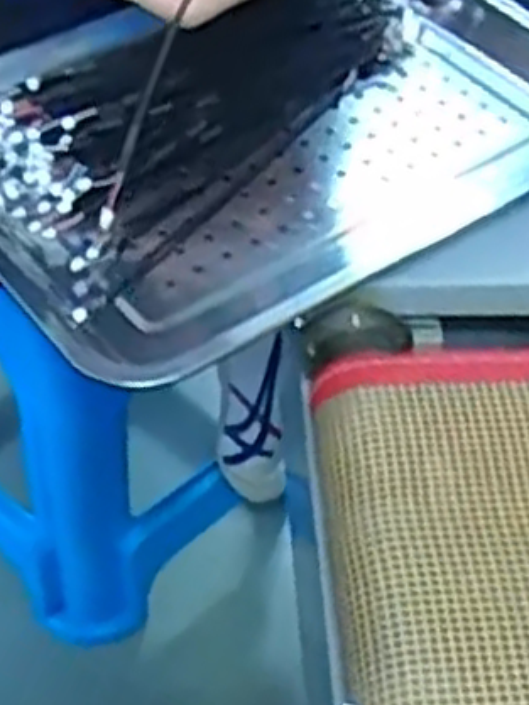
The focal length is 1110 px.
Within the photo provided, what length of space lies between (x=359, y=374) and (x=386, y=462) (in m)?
0.054

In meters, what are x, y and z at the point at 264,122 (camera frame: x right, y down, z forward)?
(0.000, -0.138, 0.707)

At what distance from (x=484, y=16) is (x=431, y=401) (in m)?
0.314

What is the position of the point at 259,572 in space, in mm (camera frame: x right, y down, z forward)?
(-6, 238, 1179)

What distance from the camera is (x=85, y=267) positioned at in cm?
61.3

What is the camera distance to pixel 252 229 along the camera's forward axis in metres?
0.648

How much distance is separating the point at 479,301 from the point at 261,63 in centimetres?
22.2

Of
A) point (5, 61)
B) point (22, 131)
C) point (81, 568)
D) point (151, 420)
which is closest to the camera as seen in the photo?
point (22, 131)

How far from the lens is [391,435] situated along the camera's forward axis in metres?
0.568

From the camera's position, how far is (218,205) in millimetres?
661

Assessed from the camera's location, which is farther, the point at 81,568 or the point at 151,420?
the point at 151,420

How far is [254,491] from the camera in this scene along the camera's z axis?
1.099 meters

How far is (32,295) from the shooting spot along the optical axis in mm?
588

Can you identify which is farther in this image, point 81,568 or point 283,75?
point 81,568

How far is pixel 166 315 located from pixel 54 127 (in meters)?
0.137

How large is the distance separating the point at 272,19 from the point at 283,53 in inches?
1.20

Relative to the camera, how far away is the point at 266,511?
3.854 feet

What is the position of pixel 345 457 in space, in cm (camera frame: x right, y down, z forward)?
(4.1, 5.4, 56.6)

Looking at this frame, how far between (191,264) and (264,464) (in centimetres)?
46.2

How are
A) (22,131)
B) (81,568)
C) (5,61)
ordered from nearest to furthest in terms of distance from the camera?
(22,131)
(5,61)
(81,568)

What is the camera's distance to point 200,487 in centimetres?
109.0

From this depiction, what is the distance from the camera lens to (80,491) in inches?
40.19
